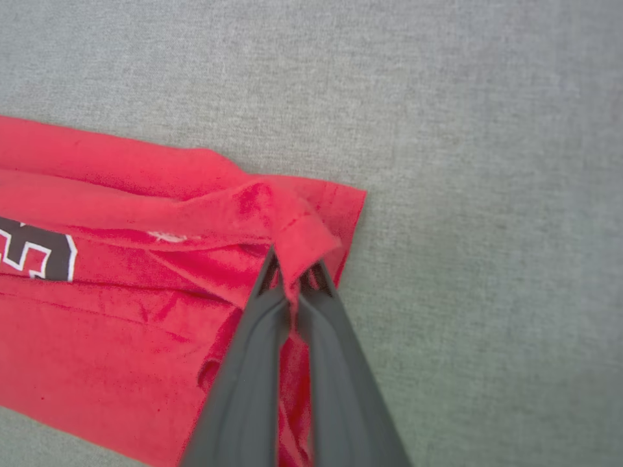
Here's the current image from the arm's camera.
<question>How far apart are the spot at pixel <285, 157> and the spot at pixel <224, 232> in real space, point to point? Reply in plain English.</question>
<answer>Close to 1.8 inches.</answer>
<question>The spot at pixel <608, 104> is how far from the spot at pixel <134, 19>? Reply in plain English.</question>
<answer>It comes to 9.9 inches.</answer>
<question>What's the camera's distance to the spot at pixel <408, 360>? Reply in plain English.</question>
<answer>Its depth is about 5.2 inches.</answer>
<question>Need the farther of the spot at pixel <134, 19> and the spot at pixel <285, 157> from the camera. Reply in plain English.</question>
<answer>The spot at pixel <134, 19> is farther.</answer>
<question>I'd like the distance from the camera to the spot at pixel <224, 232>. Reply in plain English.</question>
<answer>Roughly 5.4 inches from the viewpoint.</answer>
